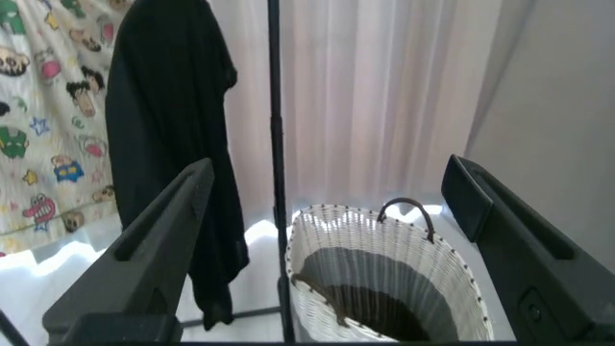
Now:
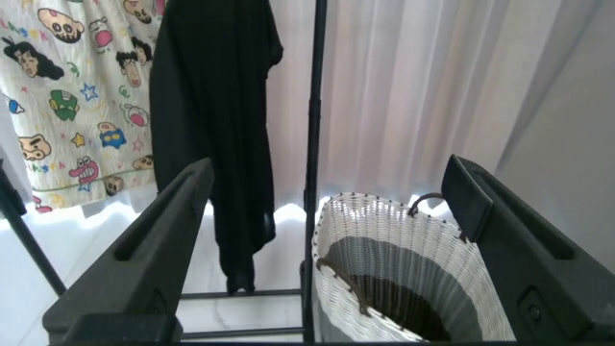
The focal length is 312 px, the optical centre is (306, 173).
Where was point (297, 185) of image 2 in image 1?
[266, 203]
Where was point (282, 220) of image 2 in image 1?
[255, 238]
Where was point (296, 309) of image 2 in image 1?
[277, 329]
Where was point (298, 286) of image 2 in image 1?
[277, 304]
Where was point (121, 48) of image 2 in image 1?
[71, 78]
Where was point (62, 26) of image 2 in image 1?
[5, 60]
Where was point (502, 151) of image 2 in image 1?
[459, 152]
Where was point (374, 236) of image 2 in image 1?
[347, 246]
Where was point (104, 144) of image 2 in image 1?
[59, 179]
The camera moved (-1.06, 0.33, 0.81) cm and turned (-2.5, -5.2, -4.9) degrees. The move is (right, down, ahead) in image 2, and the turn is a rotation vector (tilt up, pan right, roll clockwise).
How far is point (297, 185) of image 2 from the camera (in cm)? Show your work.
Same point in image 1: (266, 203)
Lens distortion: small
Corrected for the turn = (266, 203) rotated by (2.5, 5.2, 4.9) degrees = (293, 187)
Disparity in x = 293 - 297 = -4 px, too small to triangulate
Depth by eye: about 140.9 cm
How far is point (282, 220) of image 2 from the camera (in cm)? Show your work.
Same point in image 1: (255, 238)
Lens distortion: small
Corrected for the turn = (255, 238) rotated by (2.5, 5.2, 4.9) degrees = (279, 220)
Disparity in x = 279 - 282 = -3 px, too small to triangulate
Depth by eye: about 141.1 cm
